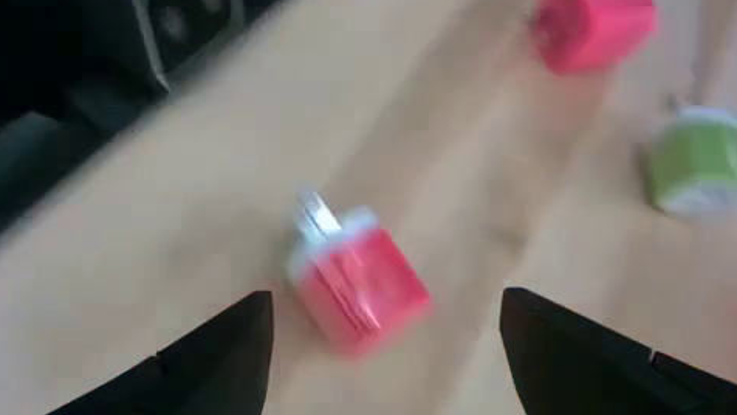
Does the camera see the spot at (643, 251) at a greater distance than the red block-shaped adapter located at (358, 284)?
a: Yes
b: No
a
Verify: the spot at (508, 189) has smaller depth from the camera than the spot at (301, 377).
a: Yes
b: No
b
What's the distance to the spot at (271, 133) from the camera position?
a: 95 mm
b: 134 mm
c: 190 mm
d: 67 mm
c
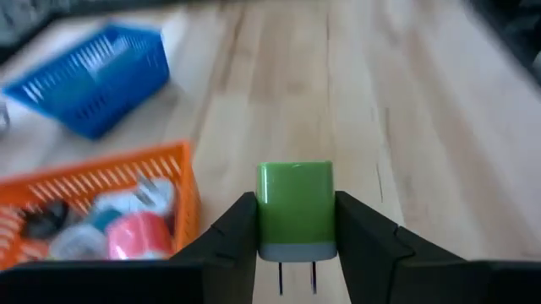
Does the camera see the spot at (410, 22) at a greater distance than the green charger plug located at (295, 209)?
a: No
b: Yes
b
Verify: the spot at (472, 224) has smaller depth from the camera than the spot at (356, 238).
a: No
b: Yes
a
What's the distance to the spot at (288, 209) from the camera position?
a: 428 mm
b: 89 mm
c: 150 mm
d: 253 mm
b
